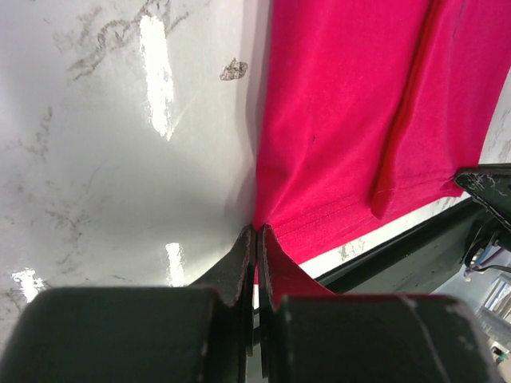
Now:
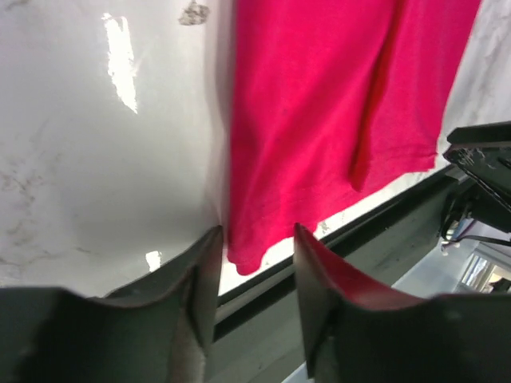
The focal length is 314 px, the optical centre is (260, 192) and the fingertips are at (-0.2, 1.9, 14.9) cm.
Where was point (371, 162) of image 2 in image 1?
[394, 189]
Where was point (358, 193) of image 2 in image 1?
[379, 220]
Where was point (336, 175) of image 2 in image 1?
[356, 201]
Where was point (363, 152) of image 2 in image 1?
[385, 179]
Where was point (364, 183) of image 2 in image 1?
[385, 210]
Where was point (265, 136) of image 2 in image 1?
[294, 163]
